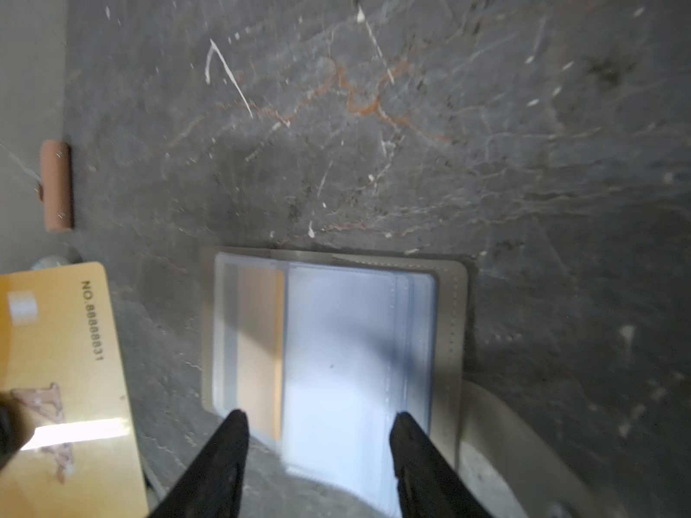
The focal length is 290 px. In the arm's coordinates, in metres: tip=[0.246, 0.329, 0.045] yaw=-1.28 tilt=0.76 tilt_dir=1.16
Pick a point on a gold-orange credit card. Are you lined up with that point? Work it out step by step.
Gold-orange credit card: at (29, 324)
Spot straight below the gripper: (372, 388)
Error right in the picture: about -0.078 m
Error up in the picture: about 0.030 m
Picture right, in the arm's axes = (cos(yaw), sin(yaw)) = (cos(-1.28), sin(-1.28)) = (0.287, -0.958)
Picture up, in the arm's axes = (-sin(yaw), cos(yaw)) = (0.958, 0.287)
Move = error right * picture right + error up * picture up = -0.078 * (0.287, -0.958) + 0.030 * (0.958, 0.287) = (0.006, 0.083) m
Target = tip + move = (0.246, 0.329) + (0.006, 0.083) = (0.252, 0.412) m
Length of the move = sqrt(0.006^2 + 0.083^2) = 0.083 m
Lined up (within 0.02 m)? 0.083 >= 0.02, so no
